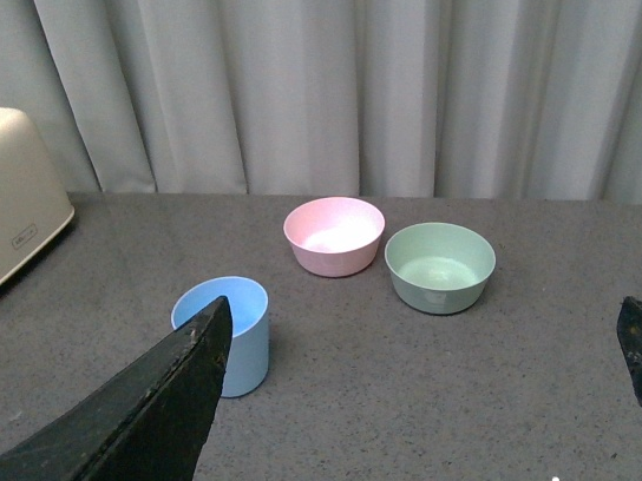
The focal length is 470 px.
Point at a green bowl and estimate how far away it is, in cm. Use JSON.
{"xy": [440, 263], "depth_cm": 56.3}
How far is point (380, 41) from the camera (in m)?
0.620
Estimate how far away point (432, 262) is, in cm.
56.4
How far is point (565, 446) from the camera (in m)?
0.370
